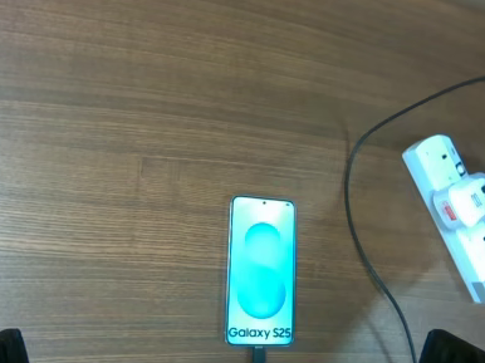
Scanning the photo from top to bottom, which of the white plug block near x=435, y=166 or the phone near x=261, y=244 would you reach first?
the white plug block
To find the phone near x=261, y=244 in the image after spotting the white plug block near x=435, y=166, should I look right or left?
left
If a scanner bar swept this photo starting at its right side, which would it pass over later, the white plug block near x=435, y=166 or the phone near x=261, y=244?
the phone
